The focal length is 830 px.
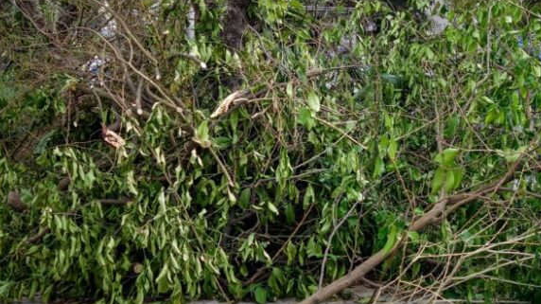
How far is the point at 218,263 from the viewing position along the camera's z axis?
5060mm

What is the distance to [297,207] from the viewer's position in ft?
18.0

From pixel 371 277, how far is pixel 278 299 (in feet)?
2.18

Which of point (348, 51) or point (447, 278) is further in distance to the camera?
point (348, 51)

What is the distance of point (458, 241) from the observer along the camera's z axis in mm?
4620

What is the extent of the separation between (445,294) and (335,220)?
83 cm

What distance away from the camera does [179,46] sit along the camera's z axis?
5.51 metres

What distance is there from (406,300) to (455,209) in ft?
2.00

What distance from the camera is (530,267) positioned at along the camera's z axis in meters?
4.59

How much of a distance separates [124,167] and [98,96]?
65 cm

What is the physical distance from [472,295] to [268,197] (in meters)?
1.40

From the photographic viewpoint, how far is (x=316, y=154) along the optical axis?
5.24 m

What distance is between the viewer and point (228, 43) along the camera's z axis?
5.98m

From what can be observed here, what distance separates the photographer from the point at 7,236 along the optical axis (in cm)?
539

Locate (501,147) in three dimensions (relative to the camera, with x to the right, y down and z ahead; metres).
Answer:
(1.41, -0.02, 4.95)

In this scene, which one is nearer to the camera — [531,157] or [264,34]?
[531,157]

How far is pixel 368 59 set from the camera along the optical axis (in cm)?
586

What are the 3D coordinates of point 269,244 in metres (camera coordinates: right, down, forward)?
(0.00, 0.60, 5.46)

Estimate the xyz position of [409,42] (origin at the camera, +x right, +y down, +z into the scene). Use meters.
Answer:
(1.04, -0.82, 6.10)

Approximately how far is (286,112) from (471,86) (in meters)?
1.20

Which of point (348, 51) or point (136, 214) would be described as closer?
point (136, 214)
